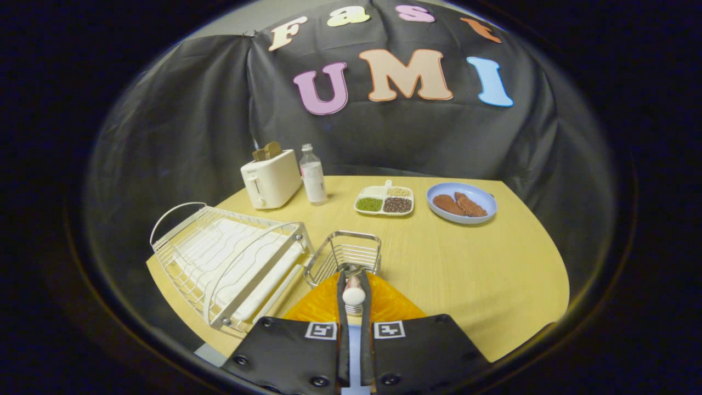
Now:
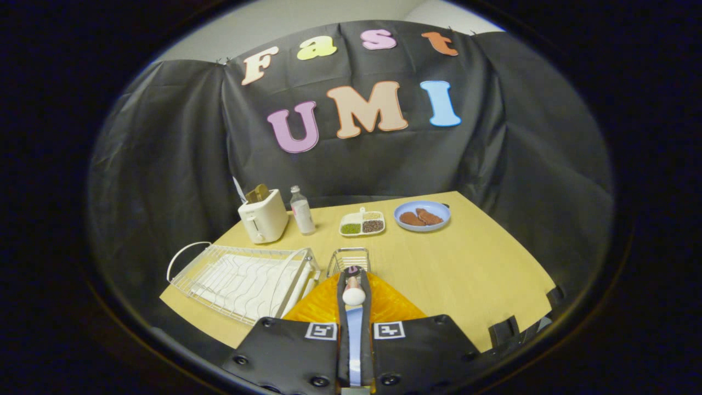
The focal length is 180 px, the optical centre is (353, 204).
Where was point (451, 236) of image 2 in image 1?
[492, 233]
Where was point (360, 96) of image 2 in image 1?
[398, 60]
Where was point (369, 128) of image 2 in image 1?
[407, 94]
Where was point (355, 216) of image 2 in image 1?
[378, 190]
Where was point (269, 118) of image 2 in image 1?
[295, 80]
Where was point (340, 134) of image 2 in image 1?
[372, 96]
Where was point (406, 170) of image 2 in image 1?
[446, 146]
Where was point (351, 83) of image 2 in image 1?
[388, 48]
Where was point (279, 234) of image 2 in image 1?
[284, 201]
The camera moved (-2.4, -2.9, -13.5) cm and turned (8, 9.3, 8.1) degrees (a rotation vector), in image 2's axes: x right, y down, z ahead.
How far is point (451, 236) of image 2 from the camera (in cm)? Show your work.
Match in image 1: (492, 233)
Lens distortion: too large to triangulate
Depth ≈ 48.1 cm
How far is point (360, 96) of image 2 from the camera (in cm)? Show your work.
Match in image 1: (398, 60)
Lens distortion: too large to triangulate
Depth ≈ 75.4 cm
